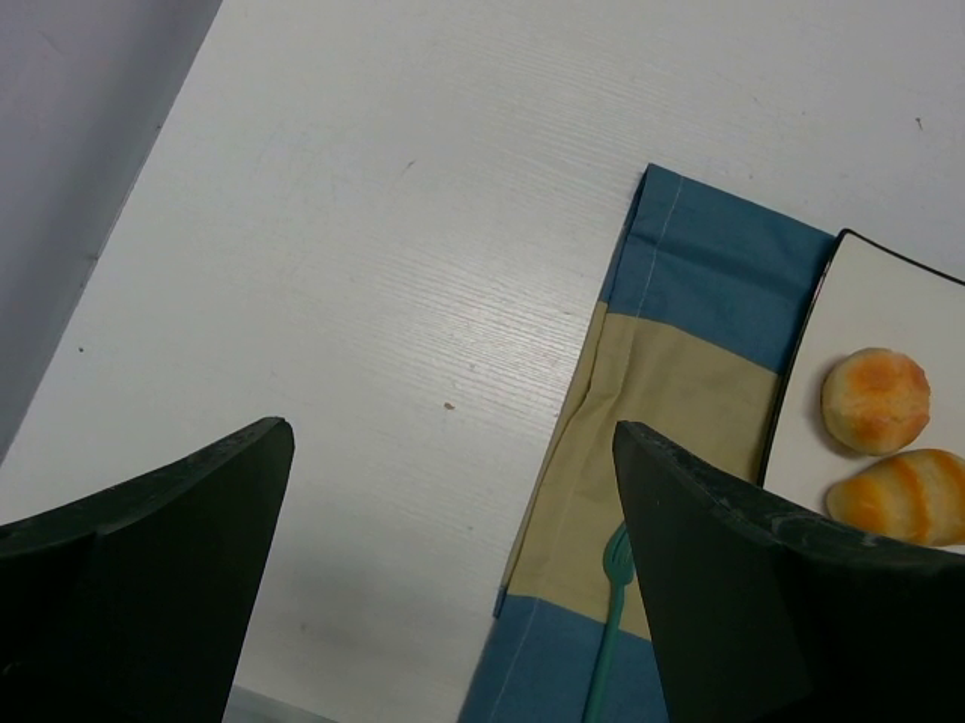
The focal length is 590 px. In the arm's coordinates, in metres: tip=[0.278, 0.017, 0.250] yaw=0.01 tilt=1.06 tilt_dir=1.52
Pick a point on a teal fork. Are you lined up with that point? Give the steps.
Teal fork: at (618, 561)
Where the gripper would land if lowered straight down: (427, 455)
Offset right in the image ≈ 0.122 m
Offset up in the image ≈ -0.067 m
Image right, in the arm's axes = (cos(yaw), sin(yaw)) = (cos(0.01), sin(0.01)) = (1.000, 0.010)
Image up, in the arm's axes = (-sin(yaw), cos(yaw)) = (-0.010, 1.000)
Move = offset right · image right + offset up · image up = 0.122 · (1.000, 0.010) + (-0.067) · (-0.010, 1.000) = (0.123, -0.066) m
New position = tip + move = (0.278, 0.017) + (0.123, -0.066) = (0.401, -0.049) m
Distance to move = √(0.123² + (-0.066)²) = 0.140 m
Lined up (within 0.02 m)? 0.140 ≥ 0.02, so no
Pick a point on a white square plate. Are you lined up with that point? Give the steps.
White square plate: at (876, 297)
Where the gripper would land if lowered straight down: (427, 455)
Offset right in the image ≈ 0.304 m
Offset up in the image ≈ 0.106 m
Image right, in the arm's axes = (cos(yaw), sin(yaw)) = (cos(0.01), sin(0.01)) = (1.000, 0.010)
Image up, in the arm's axes = (-sin(yaw), cos(yaw)) = (-0.010, 1.000)
Move = offset right · image right + offset up · image up = 0.304 · (1.000, 0.010) + 0.106 · (-0.010, 1.000) = (0.303, 0.109) m
New position = tip + move = (0.278, 0.017) + (0.303, 0.109) = (0.581, 0.126) m
Distance to move = √(0.303² + 0.109²) = 0.322 m
Lined up (within 0.02 m)? 0.322 ≥ 0.02, so no
